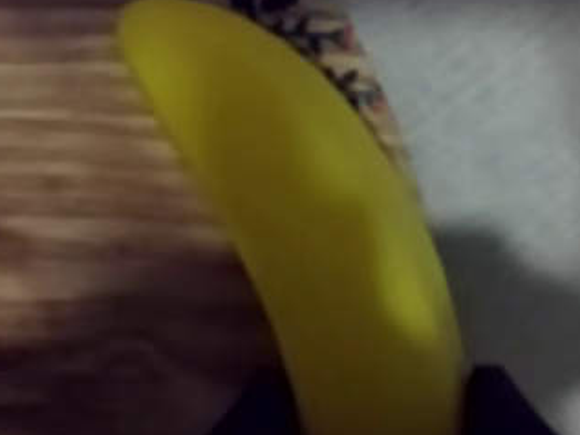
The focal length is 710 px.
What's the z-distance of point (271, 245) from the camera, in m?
around 0.116 metres

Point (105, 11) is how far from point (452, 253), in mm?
around 87 millimetres

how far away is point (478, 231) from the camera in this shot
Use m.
around 0.147 metres

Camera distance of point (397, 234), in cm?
around 11.4 centimetres

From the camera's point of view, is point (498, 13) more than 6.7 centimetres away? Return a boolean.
true

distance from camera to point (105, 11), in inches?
around 5.3 inches

